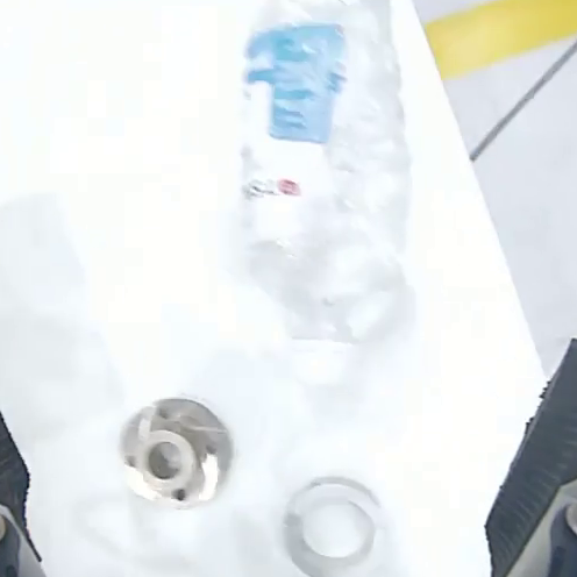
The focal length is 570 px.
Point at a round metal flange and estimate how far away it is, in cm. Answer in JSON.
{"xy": [173, 443], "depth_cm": 27.7}
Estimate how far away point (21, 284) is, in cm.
30.3
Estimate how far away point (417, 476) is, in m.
0.288
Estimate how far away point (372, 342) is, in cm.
28.7
